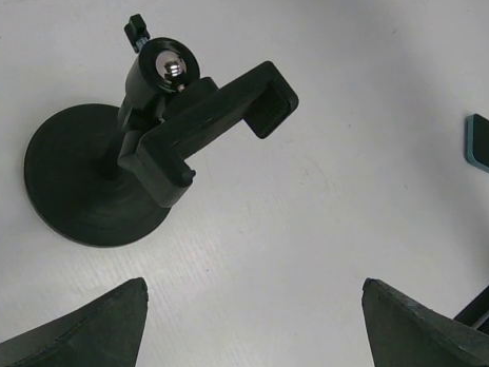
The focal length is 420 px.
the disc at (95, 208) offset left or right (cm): left by 11.9
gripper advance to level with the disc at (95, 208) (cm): 13.0
